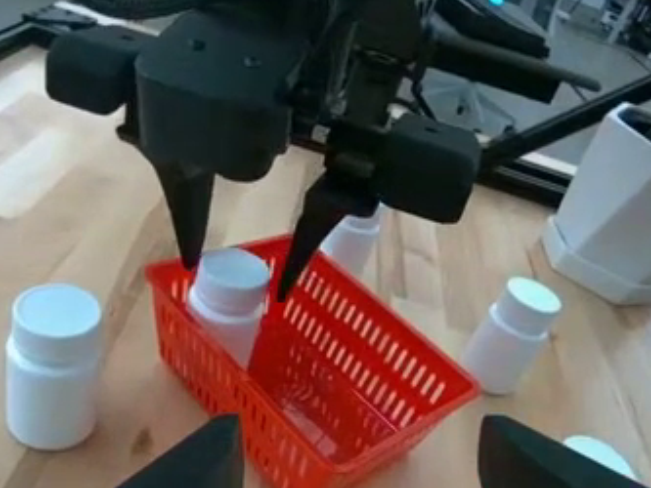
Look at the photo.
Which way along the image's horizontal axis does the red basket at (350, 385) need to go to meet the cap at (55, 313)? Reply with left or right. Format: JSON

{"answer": "left"}

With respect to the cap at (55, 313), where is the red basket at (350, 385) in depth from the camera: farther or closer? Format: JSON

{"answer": "farther"}

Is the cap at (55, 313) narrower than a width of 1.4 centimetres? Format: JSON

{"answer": false}

